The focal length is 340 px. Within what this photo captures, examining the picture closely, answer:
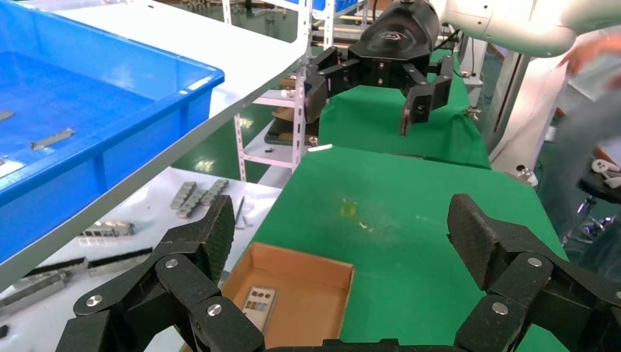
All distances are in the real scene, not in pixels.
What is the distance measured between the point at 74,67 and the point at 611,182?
7.169ft

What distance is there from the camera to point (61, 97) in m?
0.43

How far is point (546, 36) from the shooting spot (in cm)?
51.0

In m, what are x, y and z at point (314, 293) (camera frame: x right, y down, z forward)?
(0.007, 0.194, 0.554)

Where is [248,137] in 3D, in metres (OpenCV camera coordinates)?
(-0.459, -0.288, 2.535)

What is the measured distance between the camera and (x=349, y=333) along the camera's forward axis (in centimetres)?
50.4

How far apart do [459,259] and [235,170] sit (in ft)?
5.80

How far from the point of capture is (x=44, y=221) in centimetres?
25.7

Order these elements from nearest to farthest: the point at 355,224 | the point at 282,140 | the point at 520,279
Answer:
the point at 520,279 < the point at 355,224 < the point at 282,140

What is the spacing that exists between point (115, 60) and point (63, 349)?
0.48 m

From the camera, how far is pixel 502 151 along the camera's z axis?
192.1 cm

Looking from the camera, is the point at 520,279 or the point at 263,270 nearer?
the point at 520,279

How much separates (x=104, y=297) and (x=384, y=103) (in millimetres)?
1384

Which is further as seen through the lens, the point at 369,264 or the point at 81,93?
the point at 369,264

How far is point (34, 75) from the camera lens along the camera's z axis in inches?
18.13

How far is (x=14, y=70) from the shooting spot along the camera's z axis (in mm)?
461

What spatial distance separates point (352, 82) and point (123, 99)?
12.35 inches

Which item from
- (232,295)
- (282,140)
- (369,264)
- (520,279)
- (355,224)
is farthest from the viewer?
(282,140)

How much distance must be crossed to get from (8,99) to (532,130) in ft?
6.85

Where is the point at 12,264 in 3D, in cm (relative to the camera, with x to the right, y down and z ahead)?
(-21.0, 6.3, 24.0)

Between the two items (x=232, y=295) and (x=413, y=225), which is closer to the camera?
(x=232, y=295)

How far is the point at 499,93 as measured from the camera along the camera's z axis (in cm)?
185.8

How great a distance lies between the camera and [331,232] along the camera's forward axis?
68.8 centimetres
